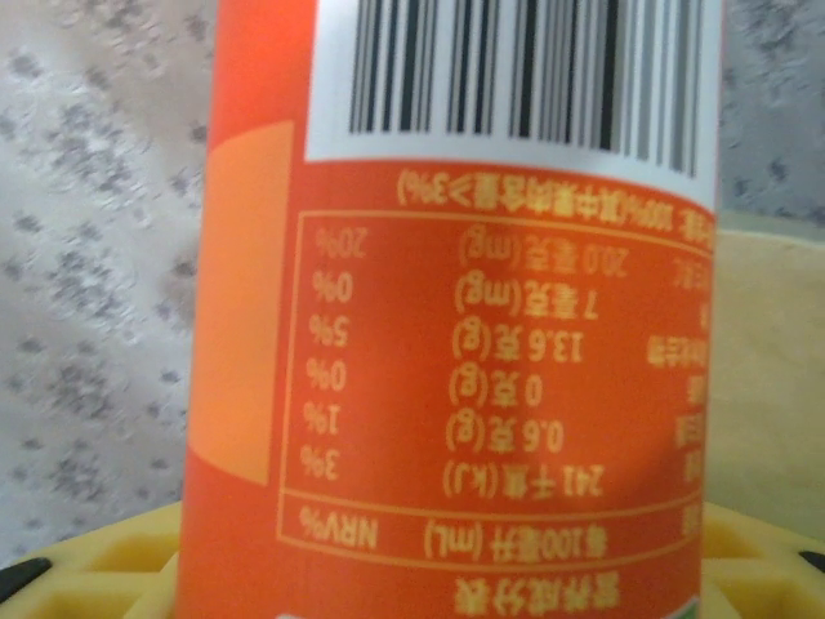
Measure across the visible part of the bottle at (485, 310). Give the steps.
Actual span ~ 5.5 cm
Edges: (197, 300), (710, 319)
Span in the image = sqrt((710 - 197)**2 + (319 - 300)**2) = 513 px
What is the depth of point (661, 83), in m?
0.047
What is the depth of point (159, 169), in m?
0.290
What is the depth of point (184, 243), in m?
0.314
